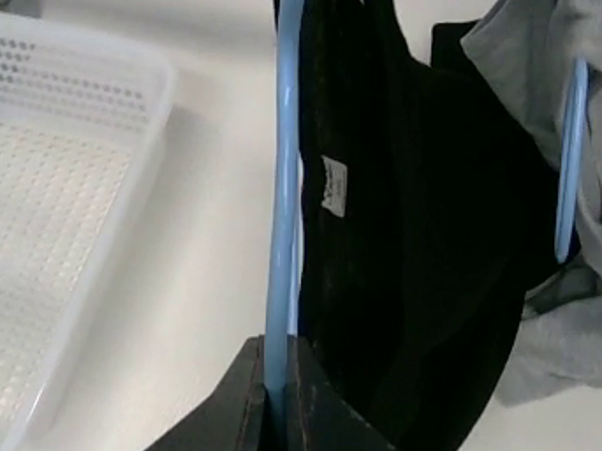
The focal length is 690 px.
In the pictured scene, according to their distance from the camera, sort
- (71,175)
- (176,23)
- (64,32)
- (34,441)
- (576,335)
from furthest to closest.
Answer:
(176,23) > (71,175) > (64,32) > (34,441) > (576,335)

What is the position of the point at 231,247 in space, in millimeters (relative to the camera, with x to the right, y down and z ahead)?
(-59, 19, 577)

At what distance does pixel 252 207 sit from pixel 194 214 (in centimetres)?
5.1

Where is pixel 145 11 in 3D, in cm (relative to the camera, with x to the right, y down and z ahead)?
(-15.8, -21.5, 70.4)

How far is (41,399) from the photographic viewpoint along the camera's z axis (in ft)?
1.408

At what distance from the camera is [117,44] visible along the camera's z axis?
55.0cm

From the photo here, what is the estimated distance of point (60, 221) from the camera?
602 mm

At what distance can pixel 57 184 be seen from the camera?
619mm

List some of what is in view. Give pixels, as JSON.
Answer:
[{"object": "blue hanger", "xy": [280, 104]}]

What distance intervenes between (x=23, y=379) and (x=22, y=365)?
0.012m

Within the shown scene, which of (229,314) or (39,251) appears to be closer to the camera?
(229,314)

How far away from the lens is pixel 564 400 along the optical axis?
1.621 feet

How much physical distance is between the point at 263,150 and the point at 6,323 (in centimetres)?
26.5

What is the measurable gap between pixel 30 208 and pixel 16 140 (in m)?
0.078

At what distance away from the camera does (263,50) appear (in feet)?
2.183

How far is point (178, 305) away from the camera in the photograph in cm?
55.9

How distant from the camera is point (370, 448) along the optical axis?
0.085 metres

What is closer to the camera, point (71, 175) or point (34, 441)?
point (34, 441)
